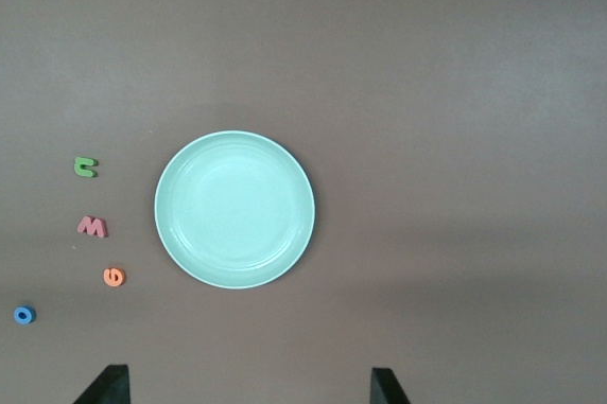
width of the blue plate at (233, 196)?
Roughly 0.197 meters.
